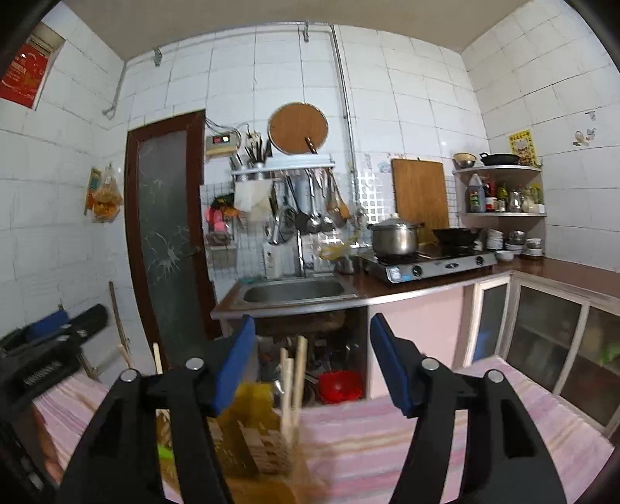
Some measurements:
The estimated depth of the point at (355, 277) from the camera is one hundred twenty-five centimetres.
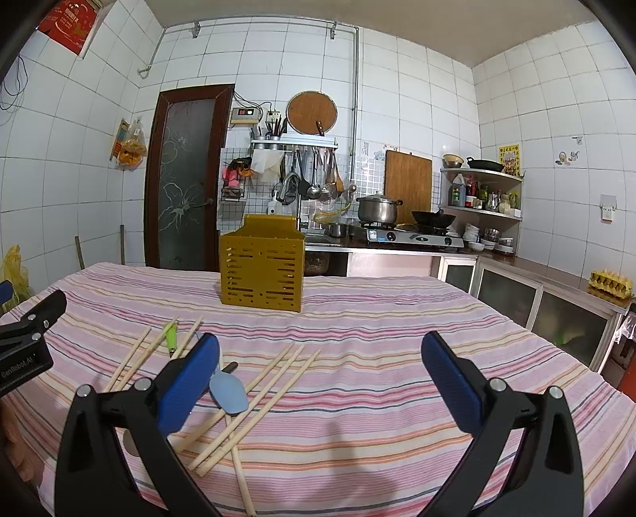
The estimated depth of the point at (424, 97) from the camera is one hundred sixty-eight centimetres.
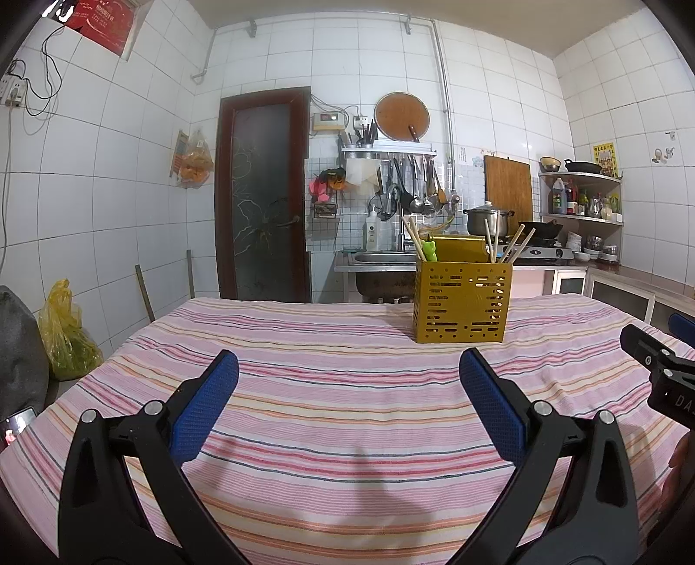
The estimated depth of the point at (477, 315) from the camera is thirty-nine centimetres.
